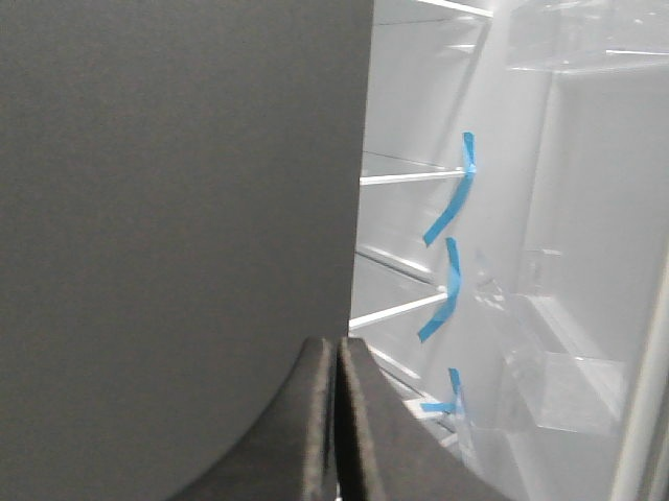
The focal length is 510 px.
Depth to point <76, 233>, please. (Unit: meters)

0.297 meters.

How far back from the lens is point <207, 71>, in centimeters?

31.8 centimeters.

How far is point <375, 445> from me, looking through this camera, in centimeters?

7.3 centimeters.

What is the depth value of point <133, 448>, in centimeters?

35.9 centimeters.

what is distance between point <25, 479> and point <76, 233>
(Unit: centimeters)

15.9 centimeters.

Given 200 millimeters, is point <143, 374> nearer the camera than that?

No.

